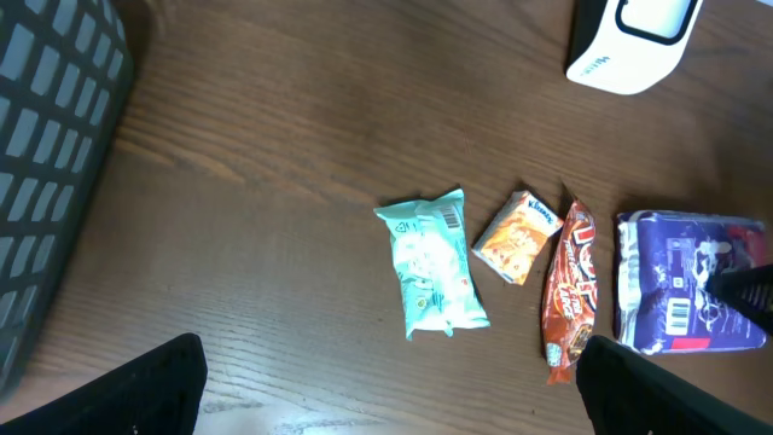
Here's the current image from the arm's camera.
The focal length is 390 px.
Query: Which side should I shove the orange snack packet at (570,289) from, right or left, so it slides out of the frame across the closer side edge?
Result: Left
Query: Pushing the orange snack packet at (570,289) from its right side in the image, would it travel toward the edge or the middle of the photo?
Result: The middle
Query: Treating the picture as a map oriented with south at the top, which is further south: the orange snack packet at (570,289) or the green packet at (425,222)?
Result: The green packet
